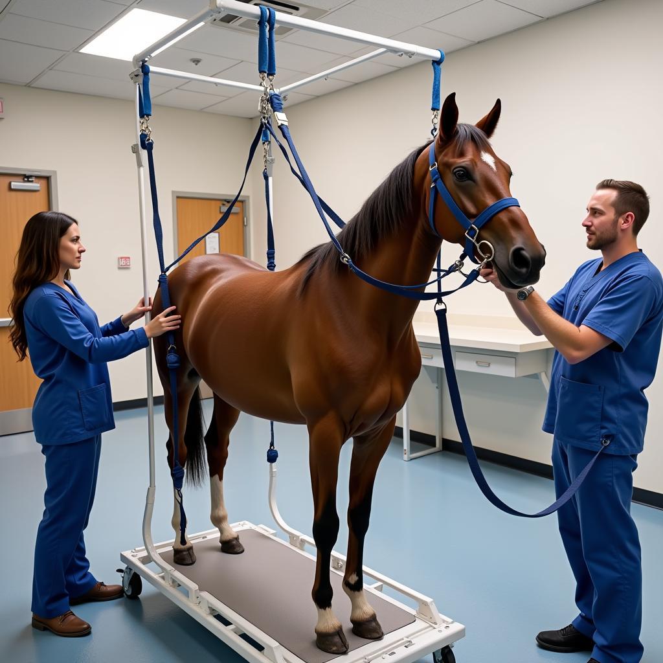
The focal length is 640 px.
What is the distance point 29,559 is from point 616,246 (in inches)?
107

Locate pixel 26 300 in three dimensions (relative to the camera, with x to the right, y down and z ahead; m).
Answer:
(-1.06, -0.11, 2.23)

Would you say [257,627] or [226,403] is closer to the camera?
[257,627]

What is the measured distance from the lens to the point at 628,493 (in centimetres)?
191

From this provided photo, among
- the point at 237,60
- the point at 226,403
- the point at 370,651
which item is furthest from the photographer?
the point at 237,60

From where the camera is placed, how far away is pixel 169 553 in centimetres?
259

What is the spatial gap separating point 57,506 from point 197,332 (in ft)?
2.56

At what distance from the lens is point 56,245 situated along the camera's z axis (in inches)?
88.4

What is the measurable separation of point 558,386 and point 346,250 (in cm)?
84

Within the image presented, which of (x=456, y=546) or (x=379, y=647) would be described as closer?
(x=379, y=647)

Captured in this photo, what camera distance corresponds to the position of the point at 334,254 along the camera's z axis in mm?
1873

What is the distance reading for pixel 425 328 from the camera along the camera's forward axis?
176 inches

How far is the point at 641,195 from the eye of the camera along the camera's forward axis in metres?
1.93

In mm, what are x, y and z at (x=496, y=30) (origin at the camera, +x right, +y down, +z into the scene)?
(996, -1817, 3859)

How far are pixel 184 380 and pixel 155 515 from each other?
1.12 meters

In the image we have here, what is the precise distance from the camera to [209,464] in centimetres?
272

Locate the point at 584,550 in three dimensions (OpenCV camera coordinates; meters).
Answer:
(0.76, 0.66, 1.92)

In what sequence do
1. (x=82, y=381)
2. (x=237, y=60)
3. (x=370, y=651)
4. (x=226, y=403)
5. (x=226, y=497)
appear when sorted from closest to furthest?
(x=370, y=651) → (x=82, y=381) → (x=226, y=403) → (x=226, y=497) → (x=237, y=60)

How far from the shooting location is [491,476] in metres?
3.94

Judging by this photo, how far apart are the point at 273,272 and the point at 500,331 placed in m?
2.14

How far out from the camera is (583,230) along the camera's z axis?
3.62 meters

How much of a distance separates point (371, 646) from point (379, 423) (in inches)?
26.5
